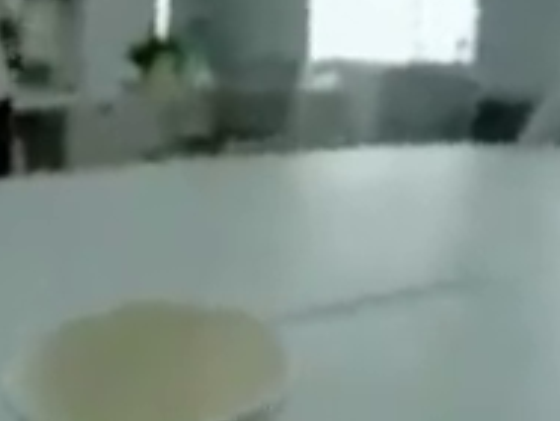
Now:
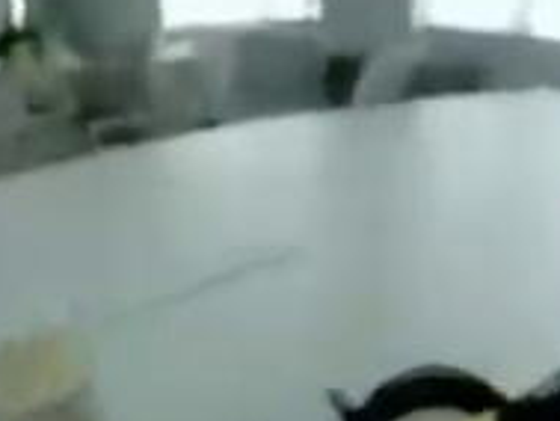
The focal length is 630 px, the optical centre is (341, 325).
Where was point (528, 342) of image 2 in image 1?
out of view
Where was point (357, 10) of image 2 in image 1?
[510, 56]
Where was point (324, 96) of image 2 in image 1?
[477, 136]
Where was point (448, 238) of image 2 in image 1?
out of view
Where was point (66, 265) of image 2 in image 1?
[202, 255]
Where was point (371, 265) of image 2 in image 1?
out of view
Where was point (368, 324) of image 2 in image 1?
out of view
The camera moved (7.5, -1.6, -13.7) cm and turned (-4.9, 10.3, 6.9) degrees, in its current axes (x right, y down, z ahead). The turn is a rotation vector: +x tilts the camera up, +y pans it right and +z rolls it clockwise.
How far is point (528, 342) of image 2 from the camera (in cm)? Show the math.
Match in image 1: out of view, so can't triangulate
Depth ≈ 45.7 cm
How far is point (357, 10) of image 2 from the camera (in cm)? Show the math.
Match in image 1: (510, 56)
Lens distortion: too large to triangulate
Depth ≈ 293.6 cm
